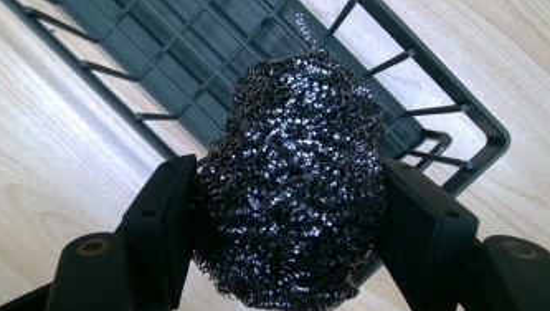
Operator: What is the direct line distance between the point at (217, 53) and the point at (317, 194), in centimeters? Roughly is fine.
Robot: 14
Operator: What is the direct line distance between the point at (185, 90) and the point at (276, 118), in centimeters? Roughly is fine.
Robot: 14
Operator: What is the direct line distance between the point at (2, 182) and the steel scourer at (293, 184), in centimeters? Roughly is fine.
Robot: 24
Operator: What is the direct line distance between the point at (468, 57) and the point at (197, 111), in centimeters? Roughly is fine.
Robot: 17
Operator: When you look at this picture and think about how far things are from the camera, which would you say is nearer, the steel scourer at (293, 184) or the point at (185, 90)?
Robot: steel scourer at (293, 184)
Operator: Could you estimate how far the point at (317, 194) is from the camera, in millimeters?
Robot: 78
